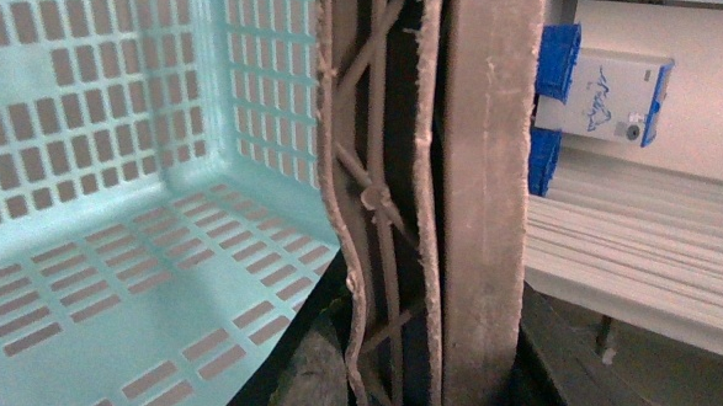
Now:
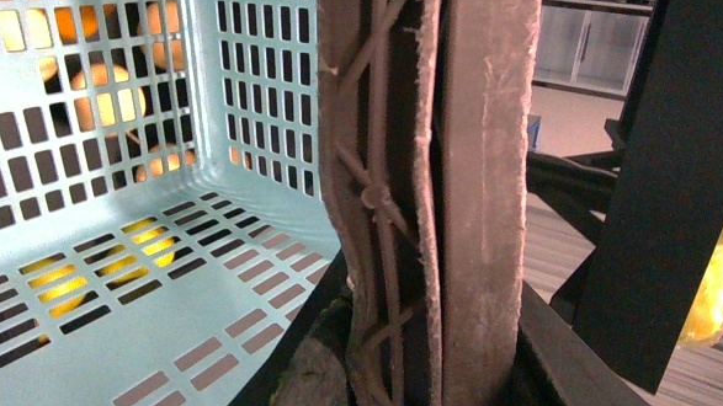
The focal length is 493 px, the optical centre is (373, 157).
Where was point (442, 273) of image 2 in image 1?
on the gripper
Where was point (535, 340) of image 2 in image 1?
on the gripper
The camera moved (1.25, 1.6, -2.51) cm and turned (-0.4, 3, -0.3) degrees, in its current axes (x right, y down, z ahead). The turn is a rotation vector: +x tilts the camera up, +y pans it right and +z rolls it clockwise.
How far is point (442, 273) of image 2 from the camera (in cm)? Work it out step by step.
In image 1: it moves with the camera, so can't triangulate
Depth ≈ 7.1 cm
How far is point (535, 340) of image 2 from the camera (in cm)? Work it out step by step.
In image 1: it moves with the camera, so can't triangulate
Depth ≈ 7.2 cm
